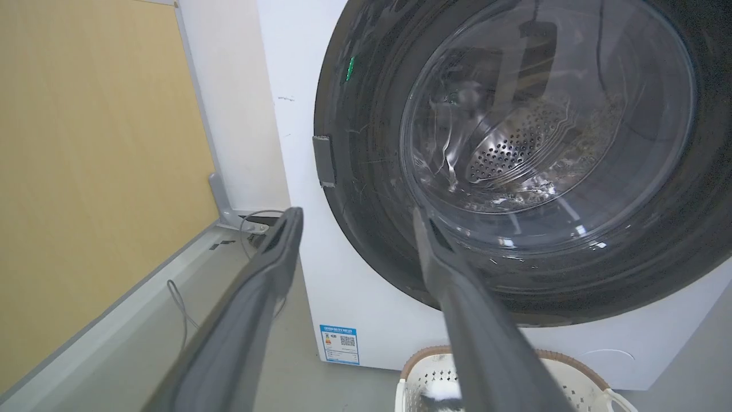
i need the depth for the spot at (88, 131)
Reply in plain English. Answer: 60.5 cm, roughly.
Can you tell how far the spot at (344, 75) is from the camera? Reply in plain English. Answer: Close to 28.7 cm.
Depth reading at the spot at (420, 151)? Reply in plain English. Answer: That's 36.7 cm.
Is the spot at (422, 311) more than 80 cm from where the picture was taken? Answer yes or no. Answer: no
Can you tell how far the spot at (89, 317) is from the camera? Reply in plain English. Answer: It's about 63.5 cm away.
Between the spot at (89, 317) and the spot at (420, 151), how far is it? Reply in plain English. Answer: It comes to 84.7 cm.
